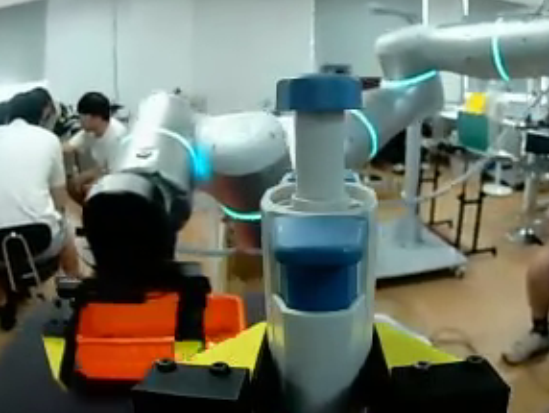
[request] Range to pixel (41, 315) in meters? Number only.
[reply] 0.72
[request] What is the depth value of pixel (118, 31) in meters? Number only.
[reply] 4.81
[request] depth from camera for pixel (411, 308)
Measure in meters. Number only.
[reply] 2.05
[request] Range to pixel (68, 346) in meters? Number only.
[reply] 0.28
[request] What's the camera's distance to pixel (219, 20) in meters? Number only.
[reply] 4.89
